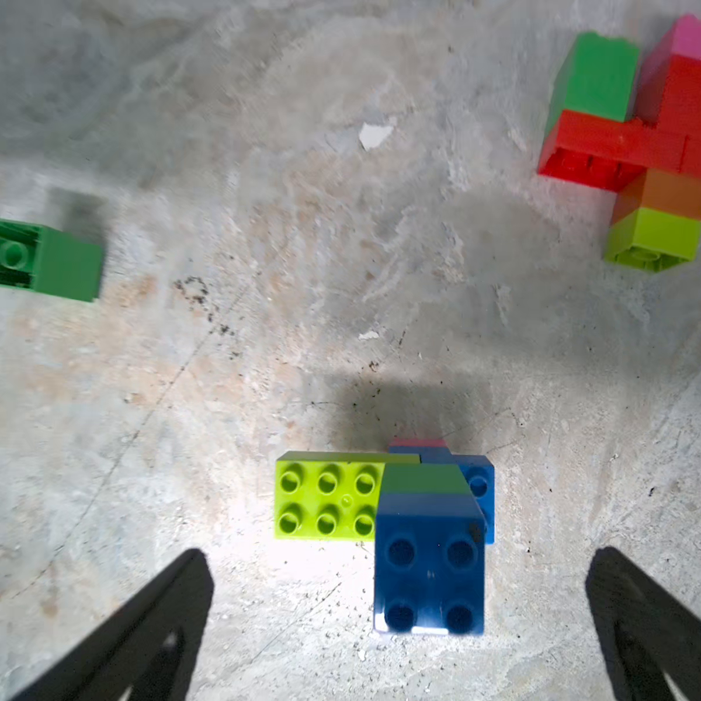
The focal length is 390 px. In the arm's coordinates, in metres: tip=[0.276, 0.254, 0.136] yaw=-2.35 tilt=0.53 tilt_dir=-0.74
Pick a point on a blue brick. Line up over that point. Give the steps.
Blue brick: pixel (429, 594)
Spot straight below the gripper: (394, 543)
Offset right in the picture ≈ 0.010 m
Offset up in the picture ≈ -0.013 m
Picture right, in the arm's axes = (cos(yaw), sin(yaw)) = (cos(-2.35), sin(-2.35)) = (-0.703, -0.711)
Picture up, in the arm's axes = (-sin(yaw), cos(yaw)) = (0.711, -0.703)
Move = offset right × picture right + offset up × picture up = 0.010 × (-0.703, -0.711) + (-0.013) × (0.711, -0.703) = (-0.016, 0.002) m
New position = tip + move = (0.276, 0.254) + (-0.016, 0.002) = (0.260, 0.256) m
Distance to move = √((-0.016)² + 0.002²) = 0.016 m
Lined up before moving (within 0.02 m)? 0.016 < 0.02, so yes
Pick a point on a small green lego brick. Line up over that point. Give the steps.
Small green lego brick: pixel (31, 256)
Spot straight below the gripper: (394, 543)
Offset right in the picture ≈ -0.188 m
Offset up in the picture ≈ 0.099 m
Picture right, in the arm's axes = (cos(yaw), sin(yaw)) = (cos(-2.35), sin(-2.35)) = (-0.703, -0.711)
Picture up, in the arm's axes = (-sin(yaw), cos(yaw)) = (0.711, -0.703)
Move = offset right × picture right + offset up × picture up = -0.188 × (-0.703, -0.711) + 0.099 × (0.711, -0.703) = (0.203, 0.064) m
New position = tip + move = (0.276, 0.254) + (0.203, 0.064) = (0.479, 0.318) m
Distance to move = √(0.203² + 0.064²) = 0.213 m
Lined up before moving (within 0.02 m)? 0.213 ≥ 0.02, so no
